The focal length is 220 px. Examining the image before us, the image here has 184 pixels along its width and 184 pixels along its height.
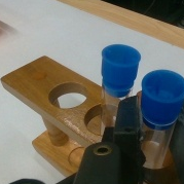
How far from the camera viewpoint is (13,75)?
6.08 inches

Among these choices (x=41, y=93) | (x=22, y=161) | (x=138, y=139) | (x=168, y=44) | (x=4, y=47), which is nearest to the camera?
(x=138, y=139)

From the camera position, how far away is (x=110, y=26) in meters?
0.384

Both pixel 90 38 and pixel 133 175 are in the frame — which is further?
pixel 90 38

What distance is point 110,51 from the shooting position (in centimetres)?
9.4

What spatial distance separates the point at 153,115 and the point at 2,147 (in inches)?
7.32

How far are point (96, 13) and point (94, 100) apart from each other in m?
0.374

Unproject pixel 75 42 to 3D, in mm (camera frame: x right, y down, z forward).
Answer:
(-23, -74, 351)

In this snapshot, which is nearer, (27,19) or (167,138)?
(167,138)

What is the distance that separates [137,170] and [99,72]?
0.737 ft

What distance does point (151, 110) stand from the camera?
0.067 meters

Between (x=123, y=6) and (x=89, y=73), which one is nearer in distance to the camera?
(x=89, y=73)

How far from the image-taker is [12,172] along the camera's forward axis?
0.198 m

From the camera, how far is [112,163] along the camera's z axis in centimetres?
6.1

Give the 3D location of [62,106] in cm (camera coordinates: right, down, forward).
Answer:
(-3.1, 1.6, 25.2)

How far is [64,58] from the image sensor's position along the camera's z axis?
321 mm

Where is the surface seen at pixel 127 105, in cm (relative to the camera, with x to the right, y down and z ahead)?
(1.4, 0.5, 8.5)

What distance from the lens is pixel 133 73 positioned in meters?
0.092

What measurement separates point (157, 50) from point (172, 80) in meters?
0.268

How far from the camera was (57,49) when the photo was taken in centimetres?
33.9

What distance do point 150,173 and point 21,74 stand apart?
0.355ft

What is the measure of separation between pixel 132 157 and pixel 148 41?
29.5 cm

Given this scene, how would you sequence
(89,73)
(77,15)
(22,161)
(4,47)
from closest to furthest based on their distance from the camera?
(22,161) → (89,73) → (4,47) → (77,15)
